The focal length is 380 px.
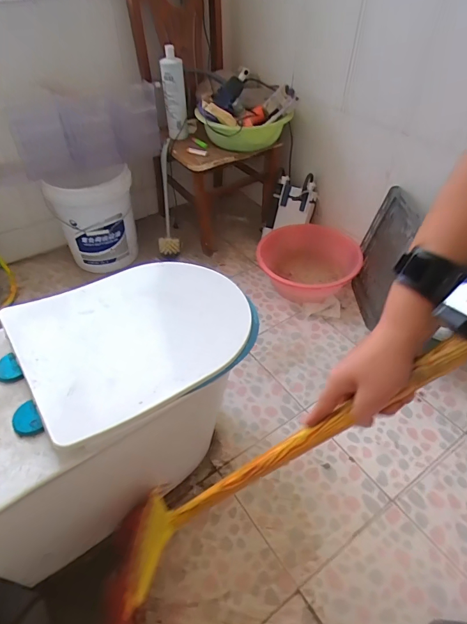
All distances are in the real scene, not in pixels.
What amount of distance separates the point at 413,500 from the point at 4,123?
5.292ft

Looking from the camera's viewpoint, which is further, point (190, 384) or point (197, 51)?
point (197, 51)

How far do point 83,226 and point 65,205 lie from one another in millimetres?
93

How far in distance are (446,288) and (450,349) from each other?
0.054 m

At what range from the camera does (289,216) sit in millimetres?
1657

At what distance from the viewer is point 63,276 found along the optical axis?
1602 mm

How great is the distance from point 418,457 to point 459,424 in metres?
0.188

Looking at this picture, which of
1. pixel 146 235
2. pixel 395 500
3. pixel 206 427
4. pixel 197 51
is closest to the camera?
pixel 395 500

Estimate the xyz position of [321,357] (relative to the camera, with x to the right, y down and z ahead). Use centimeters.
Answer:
(28.0, 14.6, 122.0)

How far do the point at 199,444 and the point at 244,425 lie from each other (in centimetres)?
13.6

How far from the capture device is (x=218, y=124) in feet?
4.213

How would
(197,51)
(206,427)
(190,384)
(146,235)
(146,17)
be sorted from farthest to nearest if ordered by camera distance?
(146,235)
(197,51)
(146,17)
(206,427)
(190,384)

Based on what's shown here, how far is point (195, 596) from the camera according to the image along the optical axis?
783 mm

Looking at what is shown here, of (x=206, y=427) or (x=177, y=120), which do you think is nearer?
(x=206, y=427)

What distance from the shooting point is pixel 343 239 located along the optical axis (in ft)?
4.961

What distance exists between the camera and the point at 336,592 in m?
0.791

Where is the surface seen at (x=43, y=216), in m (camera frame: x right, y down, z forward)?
(-0.770, -0.385, 1.533)

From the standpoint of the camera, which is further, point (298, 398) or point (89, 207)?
point (89, 207)

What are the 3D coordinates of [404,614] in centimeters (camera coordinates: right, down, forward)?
(34.8, 61.4, 77.1)

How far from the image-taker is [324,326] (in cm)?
132.9

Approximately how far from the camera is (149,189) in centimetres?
171.4

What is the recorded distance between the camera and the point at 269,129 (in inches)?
51.32

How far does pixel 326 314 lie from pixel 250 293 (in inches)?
11.77
